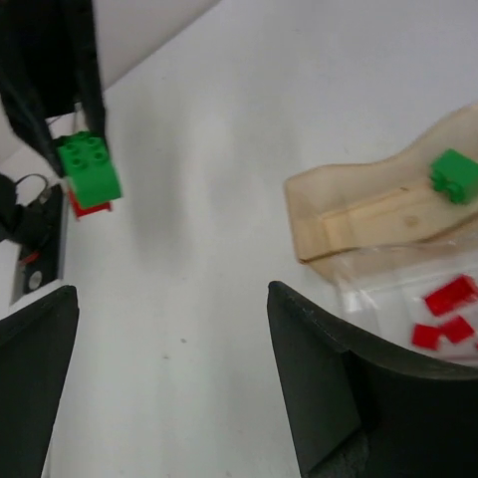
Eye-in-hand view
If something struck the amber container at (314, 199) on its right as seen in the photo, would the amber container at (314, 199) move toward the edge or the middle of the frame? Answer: the middle
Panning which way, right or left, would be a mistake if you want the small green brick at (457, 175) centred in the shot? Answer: left
